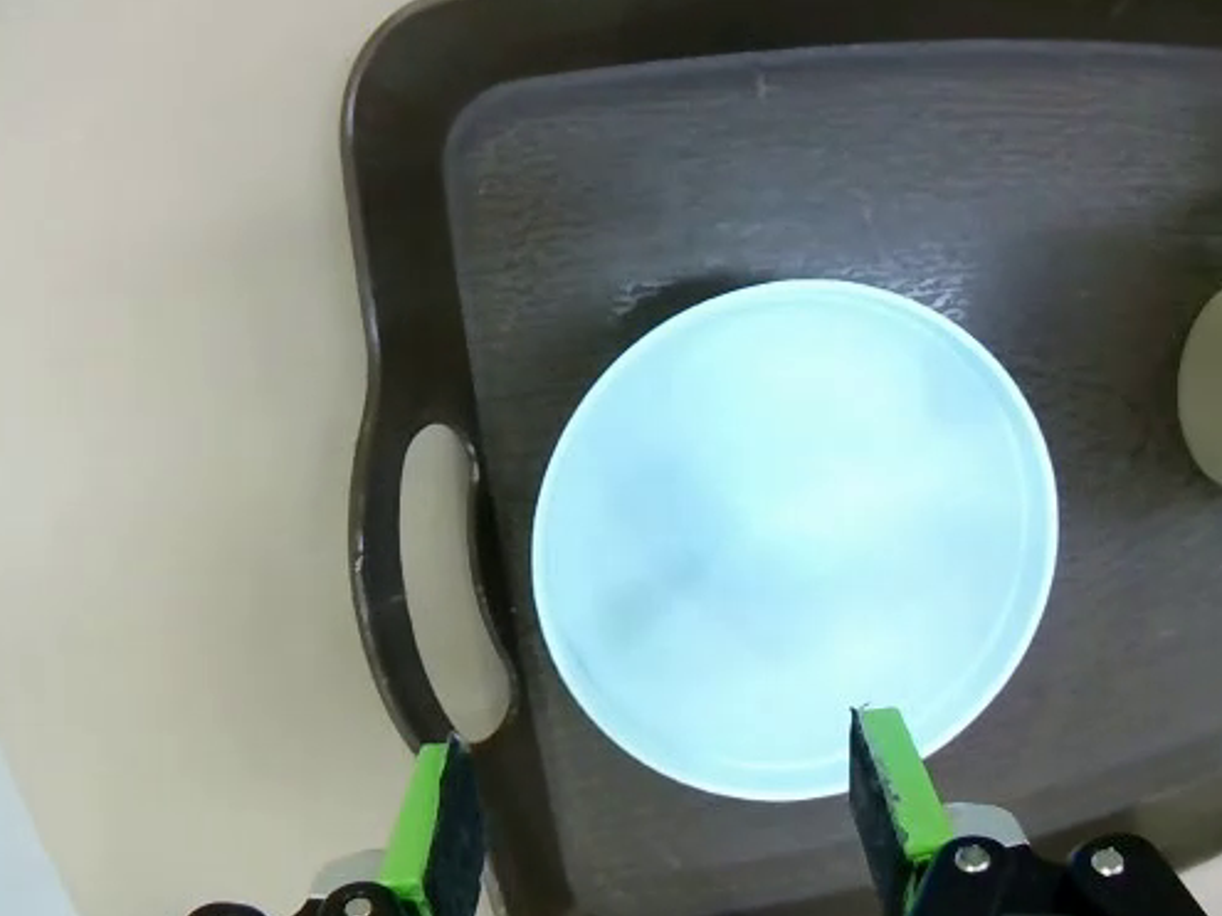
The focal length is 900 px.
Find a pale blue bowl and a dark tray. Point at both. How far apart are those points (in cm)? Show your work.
Pale blue bowl: pixel (798, 517), depth: about 21.5 cm
Dark tray: pixel (1045, 146), depth: about 22.5 cm
Difference across the image: about 12.6 cm
Depth difference = 22.5 - 21.5 = 1.0 cm
Distance = sqrt(difference across the image^2 + depth difference^2) = sqrt(12.6^2 + 1.0^2) = 12.6 cm
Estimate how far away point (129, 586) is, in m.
0.232
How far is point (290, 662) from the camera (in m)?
0.238
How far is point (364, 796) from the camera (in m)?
0.246
